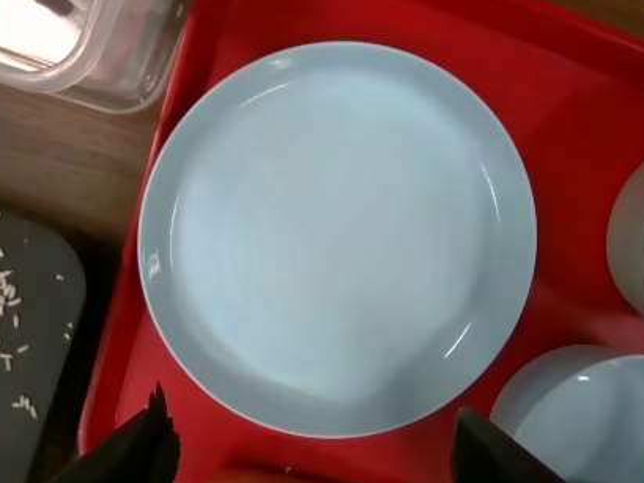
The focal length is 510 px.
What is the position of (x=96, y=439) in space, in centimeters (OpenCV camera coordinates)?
(-11.5, 10.1, 25.5)

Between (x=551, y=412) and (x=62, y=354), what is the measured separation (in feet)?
0.863

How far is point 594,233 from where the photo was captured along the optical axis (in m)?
0.269

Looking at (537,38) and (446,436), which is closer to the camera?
(537,38)

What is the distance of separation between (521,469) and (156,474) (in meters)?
0.058

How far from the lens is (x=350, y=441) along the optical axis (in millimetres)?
275

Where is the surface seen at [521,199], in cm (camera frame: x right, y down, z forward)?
(9.5, -2.0, 24.4)

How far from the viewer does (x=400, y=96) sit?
0.244 metres

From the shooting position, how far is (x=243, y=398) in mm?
252

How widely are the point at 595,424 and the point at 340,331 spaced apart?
15.6 centimetres

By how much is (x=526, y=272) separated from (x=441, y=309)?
4.5 cm

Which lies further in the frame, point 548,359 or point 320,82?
point 548,359

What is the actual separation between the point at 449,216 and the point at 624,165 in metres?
0.096

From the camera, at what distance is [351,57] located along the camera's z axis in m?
0.233

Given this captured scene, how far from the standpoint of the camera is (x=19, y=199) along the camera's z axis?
243 mm

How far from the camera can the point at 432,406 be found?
0.260m

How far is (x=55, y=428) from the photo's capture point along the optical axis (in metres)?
0.259

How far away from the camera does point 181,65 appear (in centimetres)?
22.7

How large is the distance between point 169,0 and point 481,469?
0.737 feet

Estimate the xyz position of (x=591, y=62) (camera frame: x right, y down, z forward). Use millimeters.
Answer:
(132, -88, 254)

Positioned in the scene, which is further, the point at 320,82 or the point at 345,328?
the point at 345,328
